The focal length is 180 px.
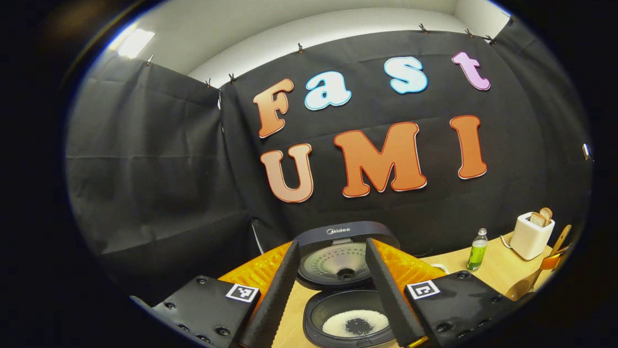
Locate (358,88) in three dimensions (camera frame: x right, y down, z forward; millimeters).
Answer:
(229, -463, 720)

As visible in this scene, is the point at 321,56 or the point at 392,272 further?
the point at 321,56

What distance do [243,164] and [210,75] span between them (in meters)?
1.108

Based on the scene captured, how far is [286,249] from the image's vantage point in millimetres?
139

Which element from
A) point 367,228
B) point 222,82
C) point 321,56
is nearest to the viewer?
point 367,228

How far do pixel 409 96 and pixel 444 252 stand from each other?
2.841 ft

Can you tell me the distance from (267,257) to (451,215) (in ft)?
2.682

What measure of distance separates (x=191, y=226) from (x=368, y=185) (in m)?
0.858

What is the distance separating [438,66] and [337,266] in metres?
1.018

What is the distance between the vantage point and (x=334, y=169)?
794mm

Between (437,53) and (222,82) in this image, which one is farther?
(222,82)

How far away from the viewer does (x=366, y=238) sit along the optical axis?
260 mm

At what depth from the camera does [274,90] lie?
92.6 cm

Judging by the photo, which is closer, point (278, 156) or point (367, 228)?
point (367, 228)

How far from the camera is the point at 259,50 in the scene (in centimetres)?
102.8

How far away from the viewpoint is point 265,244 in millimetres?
1123

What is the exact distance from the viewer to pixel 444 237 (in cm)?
59.3

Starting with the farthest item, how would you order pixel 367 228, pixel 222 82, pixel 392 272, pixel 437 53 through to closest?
pixel 222 82 > pixel 437 53 > pixel 367 228 > pixel 392 272

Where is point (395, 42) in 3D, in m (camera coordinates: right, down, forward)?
(0.439, -0.796, 0.598)

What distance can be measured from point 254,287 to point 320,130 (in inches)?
31.67

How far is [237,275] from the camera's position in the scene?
0.302ft

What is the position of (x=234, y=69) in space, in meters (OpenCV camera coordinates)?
(-0.638, -0.940, 1.108)

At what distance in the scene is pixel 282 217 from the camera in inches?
40.99
